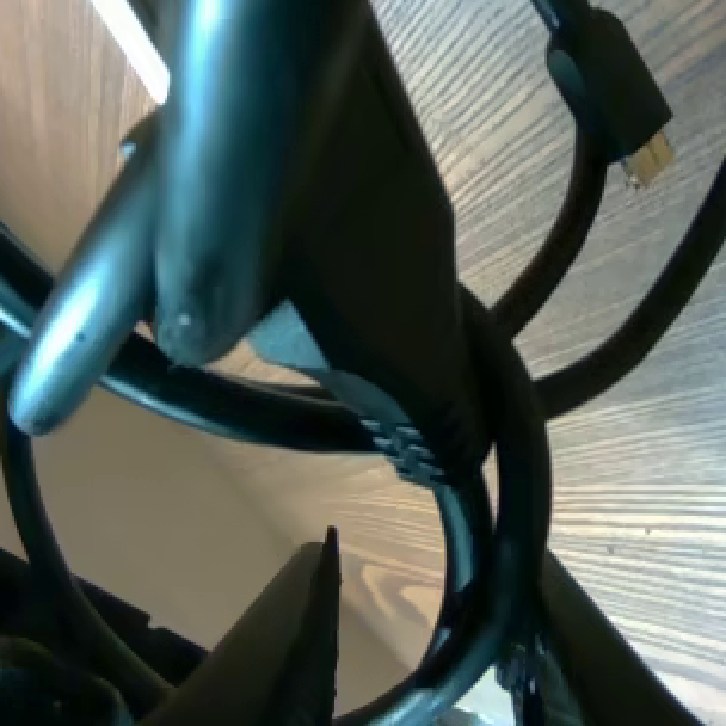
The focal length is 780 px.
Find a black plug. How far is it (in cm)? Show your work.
Position in the image: (612, 94)
Endpoints: (579, 120), (651, 79)
Size in the image = sqrt((651 - 579)^2 + (120 - 79)^2) = 83 px
Physical size: about 1.3 cm
Distance from the camera = focal length * physical size / size in the image = 780 * 1.3 / 83 = 12.2 cm
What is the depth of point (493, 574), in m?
0.080
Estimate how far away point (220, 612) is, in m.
0.732
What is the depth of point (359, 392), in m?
0.068
